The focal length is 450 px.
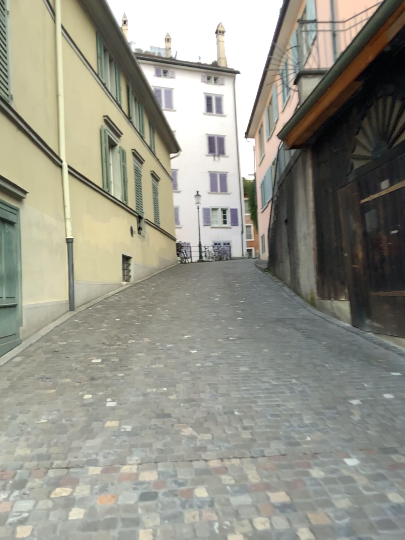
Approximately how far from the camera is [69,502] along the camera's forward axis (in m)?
2.37

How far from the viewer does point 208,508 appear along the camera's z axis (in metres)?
2.30

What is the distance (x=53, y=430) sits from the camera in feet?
10.6

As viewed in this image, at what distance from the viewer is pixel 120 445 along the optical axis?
300 cm

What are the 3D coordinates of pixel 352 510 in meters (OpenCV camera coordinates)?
(0.75, 1.22, 2.26)

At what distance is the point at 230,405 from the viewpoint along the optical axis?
12.2ft

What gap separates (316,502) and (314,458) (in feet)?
1.55

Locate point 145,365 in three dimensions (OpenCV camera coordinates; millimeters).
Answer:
(-630, 1053, 4883)

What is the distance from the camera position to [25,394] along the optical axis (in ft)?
13.1

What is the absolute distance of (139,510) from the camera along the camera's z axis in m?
2.30

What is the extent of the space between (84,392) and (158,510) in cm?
192

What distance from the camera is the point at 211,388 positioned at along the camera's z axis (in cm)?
413

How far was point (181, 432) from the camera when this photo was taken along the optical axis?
3188 mm

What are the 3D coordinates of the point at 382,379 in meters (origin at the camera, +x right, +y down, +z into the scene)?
(1.71, 1.06, 4.28)
